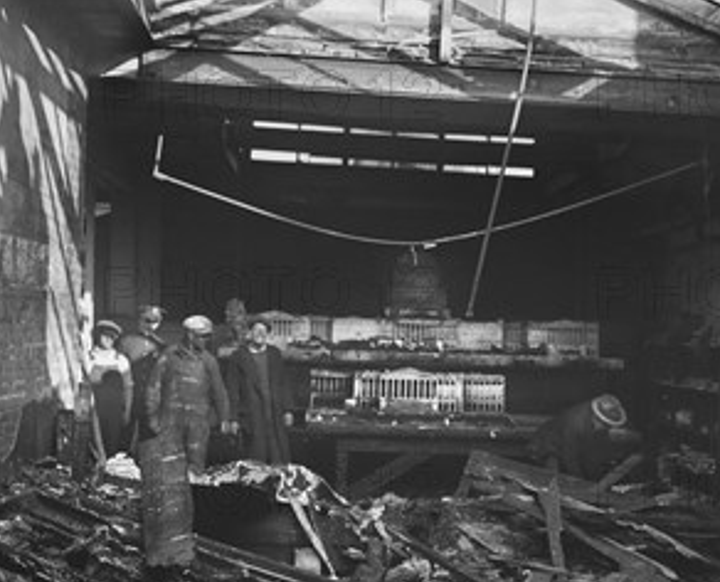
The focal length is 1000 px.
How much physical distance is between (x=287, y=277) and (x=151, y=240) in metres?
2.85

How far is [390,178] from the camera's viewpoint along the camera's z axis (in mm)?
16205

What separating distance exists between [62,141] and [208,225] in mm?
7819

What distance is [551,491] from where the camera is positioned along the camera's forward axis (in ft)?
30.7

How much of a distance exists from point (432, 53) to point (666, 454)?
576 centimetres

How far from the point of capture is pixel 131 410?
11.4 metres

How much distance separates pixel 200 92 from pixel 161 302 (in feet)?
22.4

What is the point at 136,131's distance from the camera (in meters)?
11.0

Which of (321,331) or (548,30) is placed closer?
(548,30)

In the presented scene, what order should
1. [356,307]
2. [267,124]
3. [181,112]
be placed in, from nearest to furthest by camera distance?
[181,112] < [267,124] < [356,307]

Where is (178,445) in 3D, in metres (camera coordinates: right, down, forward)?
(-1.38, 1.17, 7.62)

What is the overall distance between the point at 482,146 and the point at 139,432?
658cm

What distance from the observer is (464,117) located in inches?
385

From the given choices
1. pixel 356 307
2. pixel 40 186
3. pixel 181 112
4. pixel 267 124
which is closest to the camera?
pixel 40 186

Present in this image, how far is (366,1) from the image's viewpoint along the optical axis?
9516 mm

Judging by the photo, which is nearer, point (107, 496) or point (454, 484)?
point (107, 496)

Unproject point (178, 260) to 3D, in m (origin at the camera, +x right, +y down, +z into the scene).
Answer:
(-3.02, -0.52, 16.56)

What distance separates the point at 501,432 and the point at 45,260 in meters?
5.90

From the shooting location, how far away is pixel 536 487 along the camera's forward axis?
10282 millimetres

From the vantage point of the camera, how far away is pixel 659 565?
7.89 m

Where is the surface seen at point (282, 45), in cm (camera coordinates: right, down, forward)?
(-73, -231, 934)

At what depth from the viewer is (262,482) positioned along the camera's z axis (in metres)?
8.26
